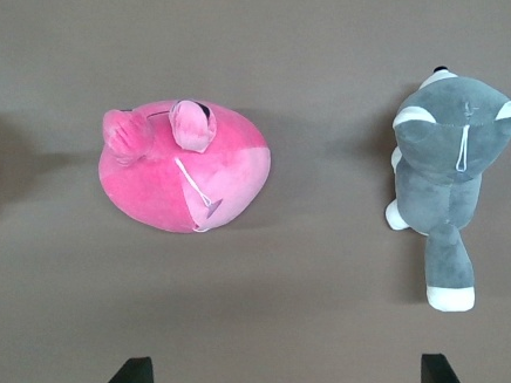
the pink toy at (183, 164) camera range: 45.0 cm
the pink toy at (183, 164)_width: 18.5 cm
